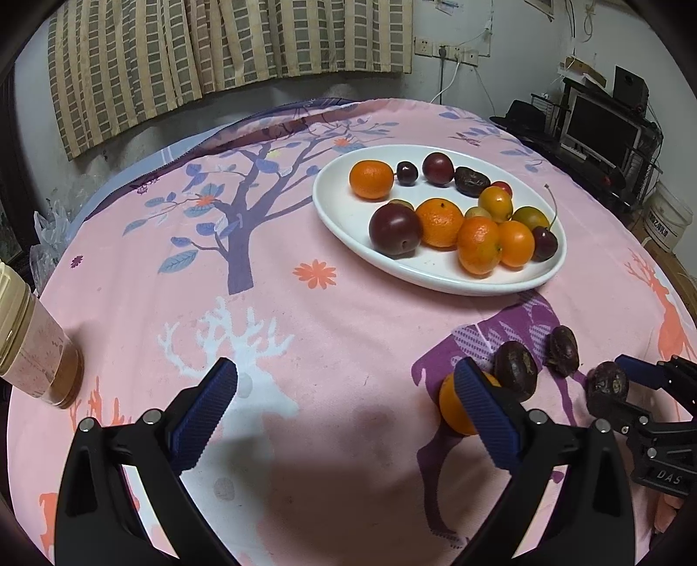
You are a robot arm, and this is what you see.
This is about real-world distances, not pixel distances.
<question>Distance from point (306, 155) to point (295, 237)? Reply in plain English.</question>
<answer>Somewhere around 198 mm.</answer>
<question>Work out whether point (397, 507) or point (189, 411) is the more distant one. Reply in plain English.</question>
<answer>Looks like point (397, 507).</answer>
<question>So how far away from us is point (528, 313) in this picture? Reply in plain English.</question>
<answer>That's 175 mm.</answer>
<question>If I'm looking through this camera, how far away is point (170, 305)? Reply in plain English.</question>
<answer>Looks like 189 mm.</answer>
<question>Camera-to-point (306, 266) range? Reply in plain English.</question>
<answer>It's about 212 mm away.</answer>
